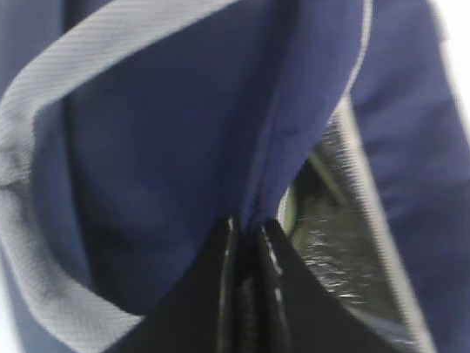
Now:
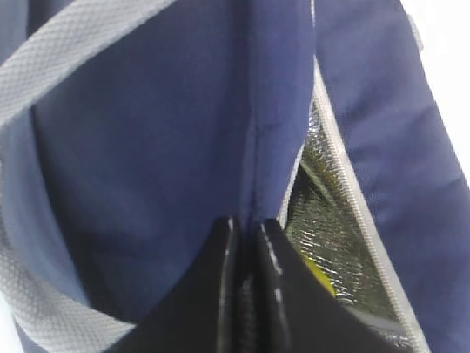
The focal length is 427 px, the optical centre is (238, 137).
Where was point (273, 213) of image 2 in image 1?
moved
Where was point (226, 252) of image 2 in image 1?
on the gripper
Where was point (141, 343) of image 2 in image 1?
on the gripper
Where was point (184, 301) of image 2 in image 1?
on the gripper
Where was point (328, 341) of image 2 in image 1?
on the gripper
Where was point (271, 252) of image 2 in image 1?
on the gripper
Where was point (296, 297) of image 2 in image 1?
on the gripper
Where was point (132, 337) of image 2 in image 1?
on the gripper
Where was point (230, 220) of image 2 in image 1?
on the gripper
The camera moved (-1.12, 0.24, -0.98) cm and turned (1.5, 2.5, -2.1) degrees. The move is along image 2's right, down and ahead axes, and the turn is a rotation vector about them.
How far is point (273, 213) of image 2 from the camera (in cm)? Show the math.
In image 1: it moved, so can't triangulate
Depth by eye ≈ 11.3 cm
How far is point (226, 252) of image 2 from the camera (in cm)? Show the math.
In image 1: it moves with the camera, so can't triangulate
Depth by eye ≈ 9.5 cm
